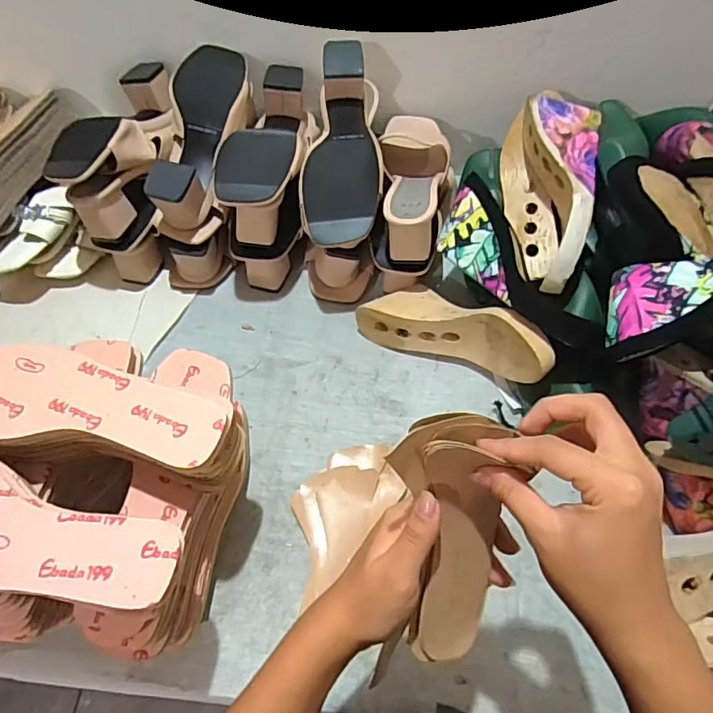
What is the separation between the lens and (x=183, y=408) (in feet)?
1.386

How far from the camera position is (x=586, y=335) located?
541mm

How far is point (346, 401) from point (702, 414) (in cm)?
35.0

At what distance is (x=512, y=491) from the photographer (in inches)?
11.33

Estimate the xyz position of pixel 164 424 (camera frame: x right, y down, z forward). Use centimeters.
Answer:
(-14.8, 5.3, 41.4)

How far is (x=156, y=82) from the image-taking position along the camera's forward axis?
69.4 centimetres

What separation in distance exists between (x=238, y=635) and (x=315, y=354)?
12.33 inches

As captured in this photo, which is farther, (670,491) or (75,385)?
(670,491)

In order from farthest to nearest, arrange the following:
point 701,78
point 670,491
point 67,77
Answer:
point 67,77, point 701,78, point 670,491

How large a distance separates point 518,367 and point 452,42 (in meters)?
0.423

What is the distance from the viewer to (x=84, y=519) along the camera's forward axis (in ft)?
1.247

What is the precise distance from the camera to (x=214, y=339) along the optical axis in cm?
67.7

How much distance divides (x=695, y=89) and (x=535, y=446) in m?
0.645

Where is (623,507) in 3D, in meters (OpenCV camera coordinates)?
(0.122, 0.069, 0.246)

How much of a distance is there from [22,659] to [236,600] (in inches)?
7.96

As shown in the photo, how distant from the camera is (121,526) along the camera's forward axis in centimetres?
37.7

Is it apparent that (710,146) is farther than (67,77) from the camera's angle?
No

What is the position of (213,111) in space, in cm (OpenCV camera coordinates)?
(-17.2, -29.4, 64.5)

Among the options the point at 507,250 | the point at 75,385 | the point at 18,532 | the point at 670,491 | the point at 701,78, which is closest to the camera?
the point at 18,532

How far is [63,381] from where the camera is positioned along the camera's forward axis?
1.427 feet

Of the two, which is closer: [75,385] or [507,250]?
[75,385]

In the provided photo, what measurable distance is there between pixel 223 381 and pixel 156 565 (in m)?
0.187

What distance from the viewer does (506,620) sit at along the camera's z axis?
0.493 m
